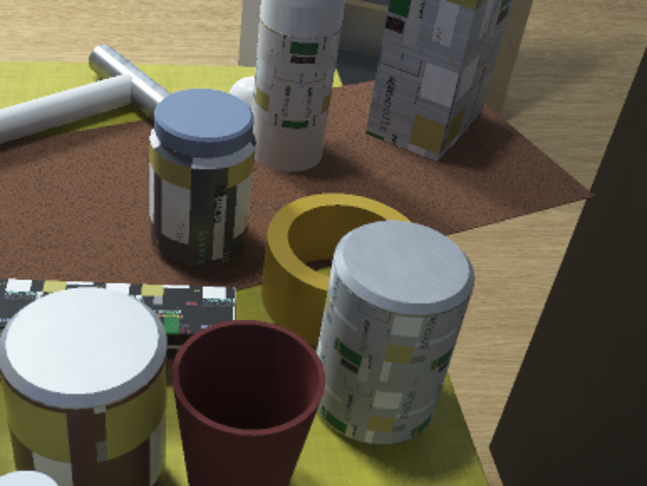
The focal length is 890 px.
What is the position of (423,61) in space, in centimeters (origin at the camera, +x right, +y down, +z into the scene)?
(7.7, -14.1, 69.7)

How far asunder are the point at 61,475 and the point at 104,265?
0.713ft

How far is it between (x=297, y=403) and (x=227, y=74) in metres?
0.442

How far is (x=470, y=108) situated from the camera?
762 mm

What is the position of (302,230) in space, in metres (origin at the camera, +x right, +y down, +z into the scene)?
(-0.014, -0.008, 0.594)

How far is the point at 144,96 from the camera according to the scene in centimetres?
72.2

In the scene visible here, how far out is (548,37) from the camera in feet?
7.990

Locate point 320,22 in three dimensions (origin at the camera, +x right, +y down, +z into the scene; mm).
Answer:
(-2, -154, 626)

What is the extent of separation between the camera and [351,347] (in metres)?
0.462

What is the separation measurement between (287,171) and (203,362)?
0.290 m

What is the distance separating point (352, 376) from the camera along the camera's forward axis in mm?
472

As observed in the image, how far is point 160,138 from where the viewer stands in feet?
1.799

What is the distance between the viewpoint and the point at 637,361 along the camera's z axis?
922 mm

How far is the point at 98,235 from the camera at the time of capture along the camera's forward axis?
0.613m

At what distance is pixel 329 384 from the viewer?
0.490m
